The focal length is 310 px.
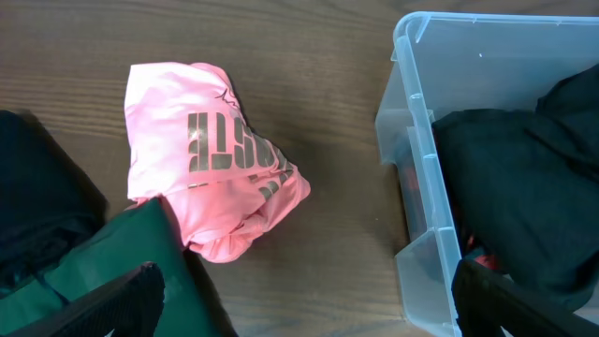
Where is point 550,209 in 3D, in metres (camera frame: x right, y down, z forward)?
(0.196, 0.032, 0.237)

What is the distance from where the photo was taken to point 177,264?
0.26 meters

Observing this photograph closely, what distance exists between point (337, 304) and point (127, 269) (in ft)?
0.62

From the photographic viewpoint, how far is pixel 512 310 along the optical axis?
6.8 centimetres

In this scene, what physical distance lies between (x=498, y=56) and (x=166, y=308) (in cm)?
37.6

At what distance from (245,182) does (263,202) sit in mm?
26

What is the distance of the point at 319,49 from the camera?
1.350 feet

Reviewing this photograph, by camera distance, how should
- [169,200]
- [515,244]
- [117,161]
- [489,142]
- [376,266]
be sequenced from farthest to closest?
1. [117,161]
2. [376,266]
3. [169,200]
4. [489,142]
5. [515,244]

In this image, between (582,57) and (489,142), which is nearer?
(489,142)

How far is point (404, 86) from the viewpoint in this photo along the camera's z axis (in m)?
0.23

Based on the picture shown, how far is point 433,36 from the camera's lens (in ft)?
0.87

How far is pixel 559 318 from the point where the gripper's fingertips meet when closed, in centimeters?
6.3

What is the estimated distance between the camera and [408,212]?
0.33m

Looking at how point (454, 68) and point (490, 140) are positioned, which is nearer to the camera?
point (490, 140)

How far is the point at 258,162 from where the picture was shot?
0.30m

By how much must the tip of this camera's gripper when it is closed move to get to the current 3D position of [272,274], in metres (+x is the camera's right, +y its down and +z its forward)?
(-0.027, 0.071, 0.203)

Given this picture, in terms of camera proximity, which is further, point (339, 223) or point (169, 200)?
point (339, 223)

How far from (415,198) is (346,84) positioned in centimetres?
17.5

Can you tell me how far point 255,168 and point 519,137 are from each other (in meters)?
0.24

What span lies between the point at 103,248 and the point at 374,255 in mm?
250

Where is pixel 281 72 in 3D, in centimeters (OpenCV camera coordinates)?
(-2.6, -12.4, 39.2)

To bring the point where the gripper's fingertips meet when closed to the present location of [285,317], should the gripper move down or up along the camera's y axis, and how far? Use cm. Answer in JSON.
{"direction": "down", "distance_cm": 10.7}

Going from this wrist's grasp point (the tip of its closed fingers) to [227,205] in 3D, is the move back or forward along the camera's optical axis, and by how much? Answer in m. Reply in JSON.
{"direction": "forward", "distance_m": 0.190}

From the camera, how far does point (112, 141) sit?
0.34 metres

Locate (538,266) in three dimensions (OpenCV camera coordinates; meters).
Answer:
(0.178, 0.074, 0.226)

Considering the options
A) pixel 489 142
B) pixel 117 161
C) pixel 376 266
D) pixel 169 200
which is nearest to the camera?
pixel 489 142

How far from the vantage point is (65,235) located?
0.27 metres
